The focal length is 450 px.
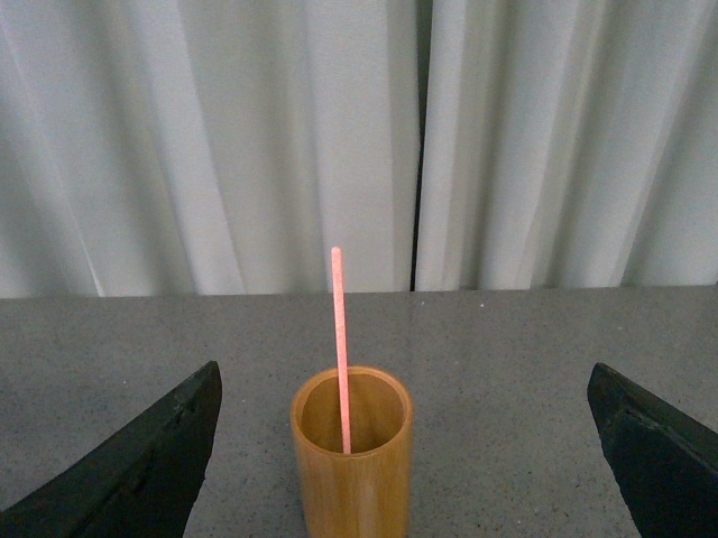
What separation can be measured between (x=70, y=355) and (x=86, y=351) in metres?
0.02

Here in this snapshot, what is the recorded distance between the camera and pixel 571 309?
608mm

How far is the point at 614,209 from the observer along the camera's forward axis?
60.3cm

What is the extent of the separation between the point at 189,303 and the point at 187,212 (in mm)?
131

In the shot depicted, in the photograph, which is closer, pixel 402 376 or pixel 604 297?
pixel 402 376

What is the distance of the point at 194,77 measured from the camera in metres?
0.49

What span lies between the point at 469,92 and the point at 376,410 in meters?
0.39

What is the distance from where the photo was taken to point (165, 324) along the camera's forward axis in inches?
23.44

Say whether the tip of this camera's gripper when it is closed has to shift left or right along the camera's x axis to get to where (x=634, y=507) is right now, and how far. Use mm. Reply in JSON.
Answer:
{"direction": "right", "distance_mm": 45}

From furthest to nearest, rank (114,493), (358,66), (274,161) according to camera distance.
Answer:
(274,161), (358,66), (114,493)

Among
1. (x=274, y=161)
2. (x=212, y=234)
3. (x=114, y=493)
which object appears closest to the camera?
(x=114, y=493)

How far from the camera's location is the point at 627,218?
60.1cm

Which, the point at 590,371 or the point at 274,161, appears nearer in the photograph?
the point at 590,371

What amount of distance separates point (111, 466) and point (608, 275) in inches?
27.88

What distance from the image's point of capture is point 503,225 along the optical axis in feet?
2.04

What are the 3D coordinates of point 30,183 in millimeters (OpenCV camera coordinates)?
(-442, -123, 594)

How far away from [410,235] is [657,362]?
0.34 m

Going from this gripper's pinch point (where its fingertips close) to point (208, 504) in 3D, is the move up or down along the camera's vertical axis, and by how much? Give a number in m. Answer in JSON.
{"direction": "down", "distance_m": 0.170}

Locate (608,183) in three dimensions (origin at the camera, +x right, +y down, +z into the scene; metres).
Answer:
(0.334, -0.123, 0.595)

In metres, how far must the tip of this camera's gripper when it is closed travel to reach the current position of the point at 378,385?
0.22

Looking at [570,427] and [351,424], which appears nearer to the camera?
[351,424]

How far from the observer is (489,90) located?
54.8 centimetres

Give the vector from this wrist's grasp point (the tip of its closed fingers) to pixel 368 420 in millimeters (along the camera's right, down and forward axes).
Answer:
(-1, 88, 235)

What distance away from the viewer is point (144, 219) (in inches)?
24.38

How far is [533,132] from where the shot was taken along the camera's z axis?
1.792 ft

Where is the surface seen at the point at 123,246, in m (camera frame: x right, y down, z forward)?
(-0.331, -0.040, 0.624)

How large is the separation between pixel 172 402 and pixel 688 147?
0.70 m
